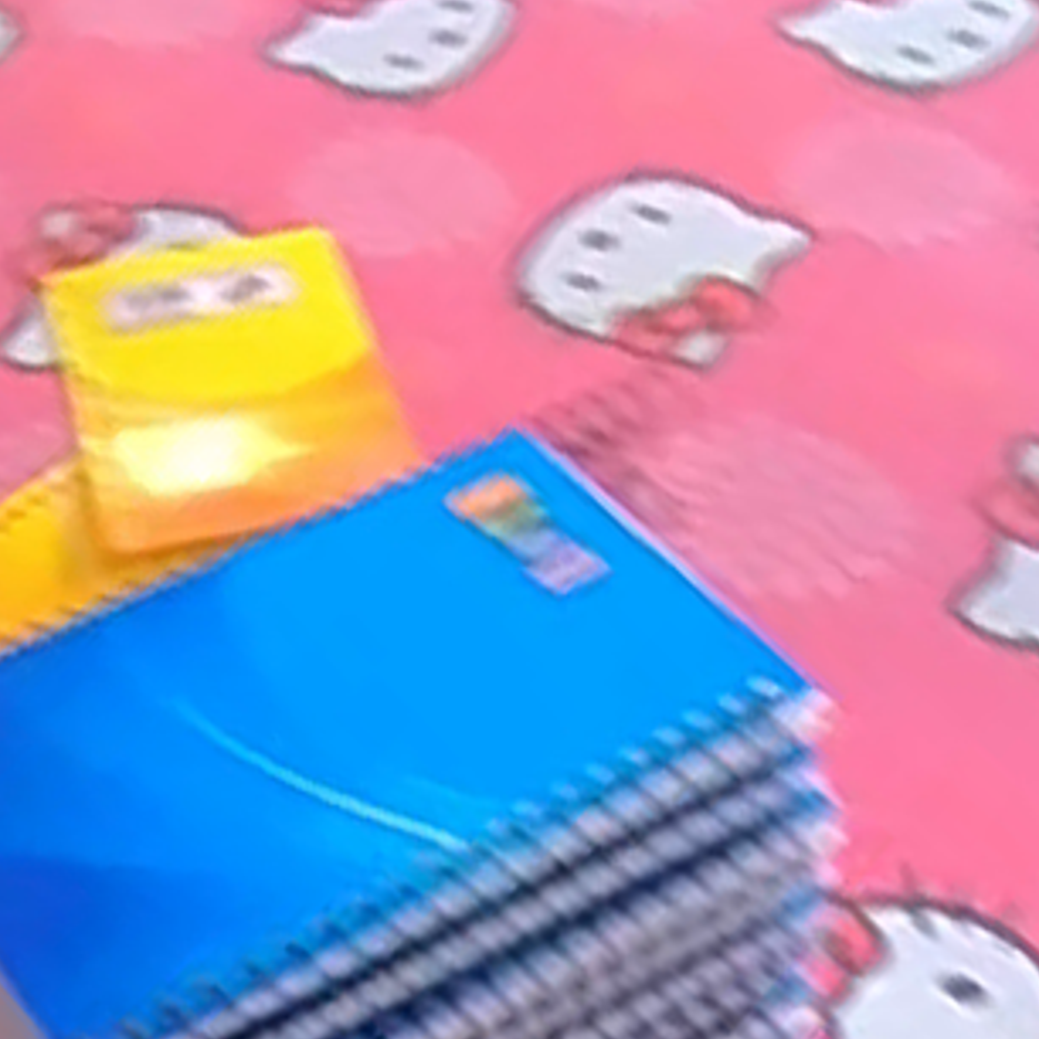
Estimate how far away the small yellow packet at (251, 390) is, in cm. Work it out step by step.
Edges: (69, 422), (379, 344)
True span ≈ 8.4 cm
Span in pixels = sqrt((379 - 69)^2 + (422 - 344)^2) = 320 px
Focal length ≈ 2390 px
Depth = focal length * true span / span in pixels = 2390 * 8.4 / 320 = 62.7 cm
